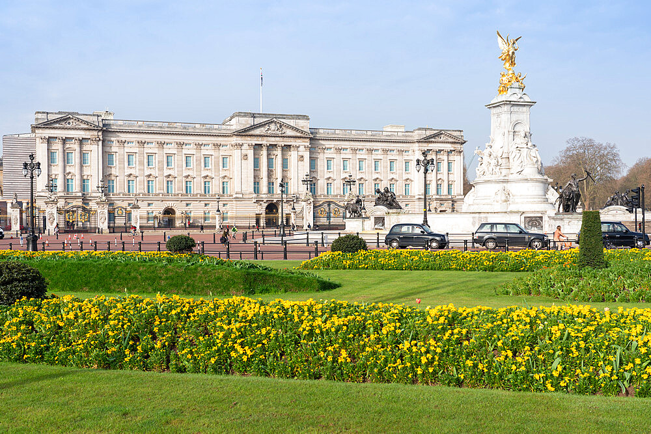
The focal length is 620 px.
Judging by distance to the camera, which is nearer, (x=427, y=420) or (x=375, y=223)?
(x=427, y=420)

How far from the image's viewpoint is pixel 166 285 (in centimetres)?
1490

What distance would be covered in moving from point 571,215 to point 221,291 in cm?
3200

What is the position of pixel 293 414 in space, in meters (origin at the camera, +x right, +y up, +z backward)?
(-0.31, -1.93, -6.08)

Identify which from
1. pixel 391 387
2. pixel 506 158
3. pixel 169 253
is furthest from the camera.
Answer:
pixel 506 158

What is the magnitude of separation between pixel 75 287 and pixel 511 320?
438 inches

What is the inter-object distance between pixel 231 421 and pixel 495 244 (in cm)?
2812

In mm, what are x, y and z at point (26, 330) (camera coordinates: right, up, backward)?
(-4298, -1637, -8969)

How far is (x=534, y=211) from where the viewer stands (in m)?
41.1

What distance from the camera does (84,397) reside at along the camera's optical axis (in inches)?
262

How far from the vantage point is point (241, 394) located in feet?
22.1

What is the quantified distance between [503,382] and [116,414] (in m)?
4.25

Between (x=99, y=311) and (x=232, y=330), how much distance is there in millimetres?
2230

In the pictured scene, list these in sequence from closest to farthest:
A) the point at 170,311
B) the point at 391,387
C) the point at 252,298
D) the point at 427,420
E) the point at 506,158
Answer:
the point at 427,420 < the point at 391,387 < the point at 170,311 < the point at 252,298 < the point at 506,158

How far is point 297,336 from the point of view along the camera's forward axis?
8.32m

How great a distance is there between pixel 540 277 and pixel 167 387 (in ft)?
34.3

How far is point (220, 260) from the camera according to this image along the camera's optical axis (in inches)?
653

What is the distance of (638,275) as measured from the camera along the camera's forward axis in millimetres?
13883

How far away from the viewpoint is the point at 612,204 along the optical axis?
54.4 meters

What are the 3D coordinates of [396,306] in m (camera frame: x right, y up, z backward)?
(1.06, -1.34, -9.32)

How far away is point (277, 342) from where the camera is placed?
8.17 m

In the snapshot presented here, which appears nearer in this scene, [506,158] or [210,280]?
[210,280]

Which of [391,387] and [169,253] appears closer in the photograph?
[391,387]
